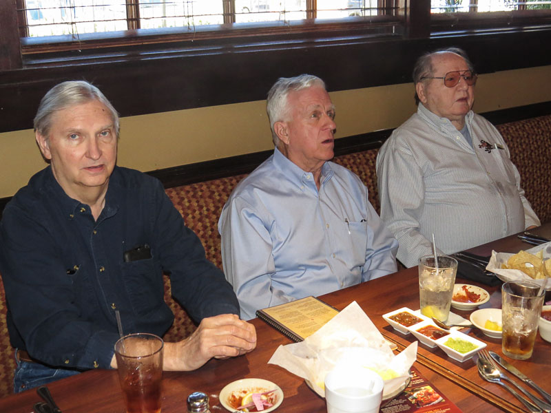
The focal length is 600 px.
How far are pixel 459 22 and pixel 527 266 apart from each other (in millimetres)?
2221

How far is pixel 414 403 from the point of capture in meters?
1.27

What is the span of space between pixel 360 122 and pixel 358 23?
52cm

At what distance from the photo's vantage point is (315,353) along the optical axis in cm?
133

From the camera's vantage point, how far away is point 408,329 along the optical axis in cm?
154

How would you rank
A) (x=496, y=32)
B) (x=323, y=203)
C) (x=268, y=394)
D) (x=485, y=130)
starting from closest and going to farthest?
(x=268, y=394), (x=323, y=203), (x=485, y=130), (x=496, y=32)

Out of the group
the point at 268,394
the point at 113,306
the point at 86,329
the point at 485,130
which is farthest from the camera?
the point at 485,130

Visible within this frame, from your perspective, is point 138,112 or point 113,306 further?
point 138,112

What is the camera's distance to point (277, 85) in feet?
8.28

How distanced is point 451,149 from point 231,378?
195 centimetres

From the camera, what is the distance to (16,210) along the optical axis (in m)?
1.76

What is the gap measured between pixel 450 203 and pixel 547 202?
1.30 metres

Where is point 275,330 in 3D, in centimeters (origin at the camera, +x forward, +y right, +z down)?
(158, 0, 33)

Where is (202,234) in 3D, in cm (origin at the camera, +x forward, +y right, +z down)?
(246, -30, 12)

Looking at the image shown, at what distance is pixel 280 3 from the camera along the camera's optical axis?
2.88 meters

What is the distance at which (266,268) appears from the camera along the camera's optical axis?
2180mm

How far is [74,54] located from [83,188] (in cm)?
77

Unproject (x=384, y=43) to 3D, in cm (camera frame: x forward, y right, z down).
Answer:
(318, 58, -87)

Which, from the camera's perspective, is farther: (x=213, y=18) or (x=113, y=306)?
(x=213, y=18)

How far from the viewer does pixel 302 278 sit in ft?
7.54

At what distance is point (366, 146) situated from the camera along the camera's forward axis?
127 inches

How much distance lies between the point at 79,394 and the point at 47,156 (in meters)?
0.84
